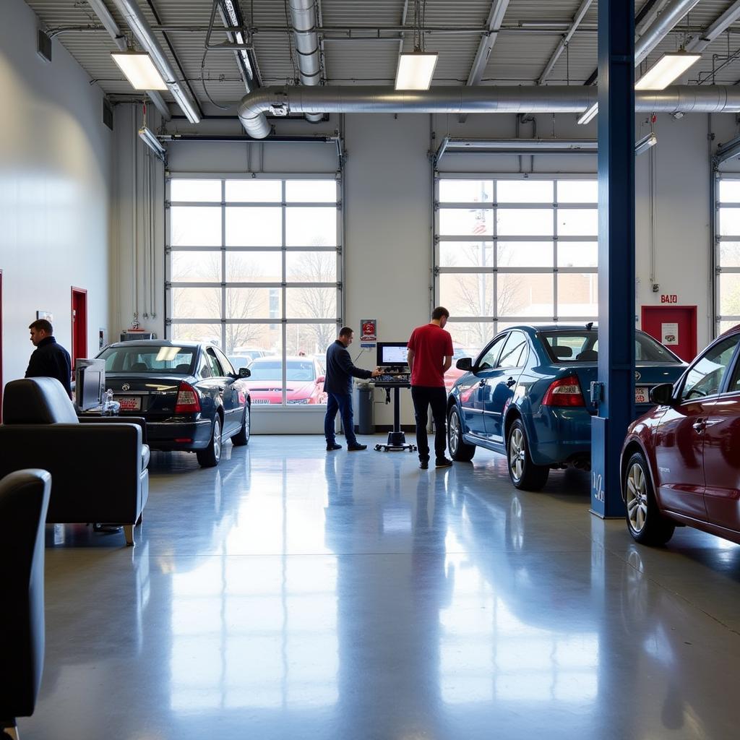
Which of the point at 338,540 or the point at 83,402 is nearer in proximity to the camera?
the point at 338,540

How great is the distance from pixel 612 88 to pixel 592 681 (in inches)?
192

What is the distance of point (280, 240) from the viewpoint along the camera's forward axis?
15.1 m

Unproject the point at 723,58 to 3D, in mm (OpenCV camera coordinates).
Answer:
(5681, -4996, 13078)

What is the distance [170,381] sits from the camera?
28.3ft

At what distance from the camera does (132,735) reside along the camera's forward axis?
104 inches

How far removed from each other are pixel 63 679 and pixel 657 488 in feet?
11.9

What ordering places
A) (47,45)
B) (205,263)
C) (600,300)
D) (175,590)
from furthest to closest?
(205,263) → (47,45) → (600,300) → (175,590)

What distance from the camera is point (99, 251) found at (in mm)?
13984

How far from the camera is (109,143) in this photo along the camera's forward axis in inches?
579

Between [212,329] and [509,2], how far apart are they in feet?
25.1

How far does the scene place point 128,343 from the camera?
987 cm

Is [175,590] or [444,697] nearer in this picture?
[444,697]

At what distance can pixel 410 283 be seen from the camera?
15.0 m

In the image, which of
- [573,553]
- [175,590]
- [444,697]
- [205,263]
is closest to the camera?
[444,697]

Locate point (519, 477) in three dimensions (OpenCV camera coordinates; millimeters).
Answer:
(1432, 1029, 7812)

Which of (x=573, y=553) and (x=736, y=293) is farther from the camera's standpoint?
(x=736, y=293)

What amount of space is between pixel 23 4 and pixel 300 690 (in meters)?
10.4

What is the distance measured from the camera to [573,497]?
748cm

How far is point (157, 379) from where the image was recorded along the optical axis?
340 inches

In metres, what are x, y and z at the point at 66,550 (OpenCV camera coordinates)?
(-2.01, 1.20, 5.41)

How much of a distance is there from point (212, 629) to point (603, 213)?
4.51 metres

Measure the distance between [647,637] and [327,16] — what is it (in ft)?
32.6
